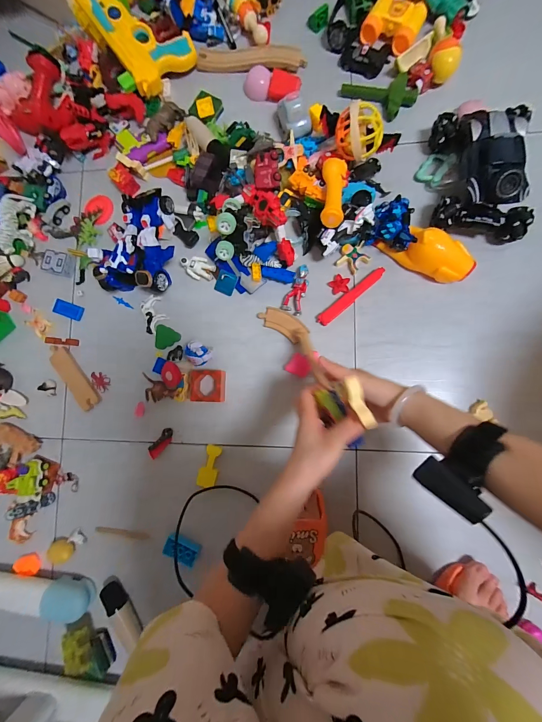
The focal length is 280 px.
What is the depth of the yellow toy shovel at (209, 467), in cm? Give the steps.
Edge pixels: (214, 444), (204, 488)
Real span ≈ 8.5 cm
Apparent span = √((214 − 204)² + (488 − 444)²) = 45 px
Depth = focal length × real span ÷ apparent span = 280 × 8.5 ÷ 45 = 52.9 cm
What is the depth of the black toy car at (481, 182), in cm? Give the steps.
Edge pixels: (498, 110), (498, 243)
Real span ≈ 22.7 cm
Apparent span = 243 − 110 = 133 px
Depth = focal length × real span ÷ apparent span = 280 × 22.7 ÷ 133 = 47.8 cm
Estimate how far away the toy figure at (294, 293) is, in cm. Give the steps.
Edge pixels: (305, 265), (293, 314)
Real span ≈ 9.8 cm
Apparent span = √((305 − 293)² + (314 − 265)²) = 50 px
Depth = focal length × real span ÷ apparent span = 280 × 9.8 ÷ 50 = 54.9 cm
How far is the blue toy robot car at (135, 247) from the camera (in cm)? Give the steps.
Edge pixels: (157, 189), (157, 293)
Real span ≈ 20.4 cm
Apparent span = 293 − 189 = 104 px
Depth = focal length × real span ÷ apparent span = 280 × 20.4 ÷ 104 = 54.9 cm
